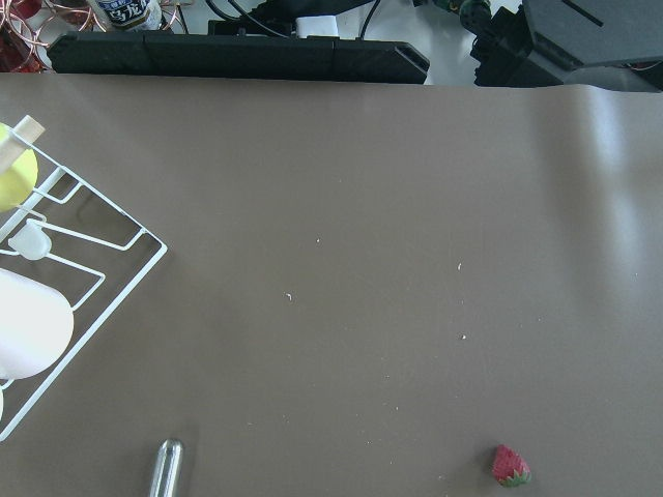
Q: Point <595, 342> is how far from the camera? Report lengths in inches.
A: That's 19.3 inches.
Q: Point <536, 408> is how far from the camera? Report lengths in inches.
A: That's 18.6 inches.
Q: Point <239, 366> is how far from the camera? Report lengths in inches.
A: That's 18.0 inches.
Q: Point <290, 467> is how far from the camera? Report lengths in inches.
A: That's 17.4 inches.
